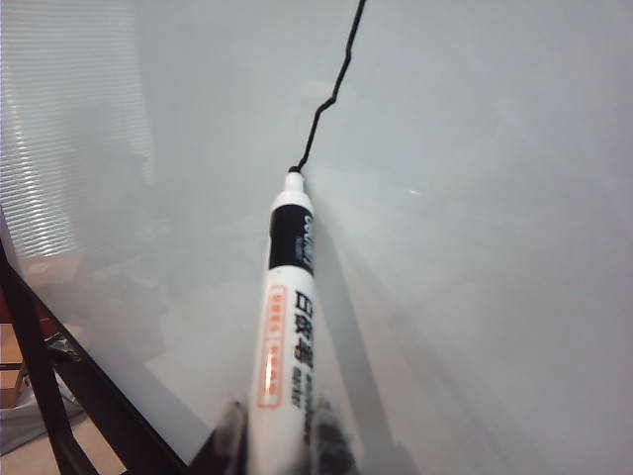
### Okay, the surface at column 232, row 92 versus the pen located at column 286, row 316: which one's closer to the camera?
It looks like the pen located at column 286, row 316 is nearer.

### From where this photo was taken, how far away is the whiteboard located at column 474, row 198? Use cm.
Somewhere near 13.1cm.

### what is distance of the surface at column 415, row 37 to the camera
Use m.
I'd estimate 0.130m.

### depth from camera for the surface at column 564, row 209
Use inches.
The camera is 4.5in from the surface at column 564, row 209.

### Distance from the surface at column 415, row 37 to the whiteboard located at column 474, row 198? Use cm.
About 4.9cm.

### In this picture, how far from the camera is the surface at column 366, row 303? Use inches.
Approximately 6.8in.

